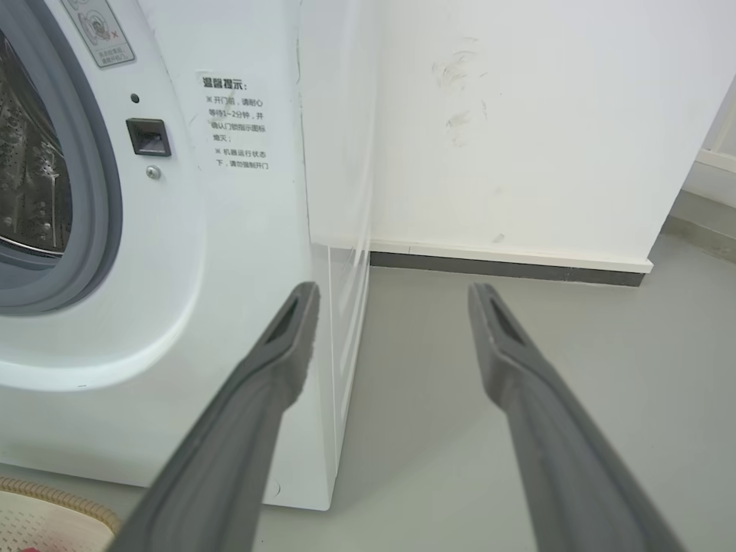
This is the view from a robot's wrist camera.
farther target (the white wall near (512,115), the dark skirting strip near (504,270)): dark skirting strip
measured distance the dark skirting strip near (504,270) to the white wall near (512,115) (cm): 36.7
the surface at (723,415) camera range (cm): 61.0
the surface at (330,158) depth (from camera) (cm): 29.2
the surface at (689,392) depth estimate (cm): 65.3
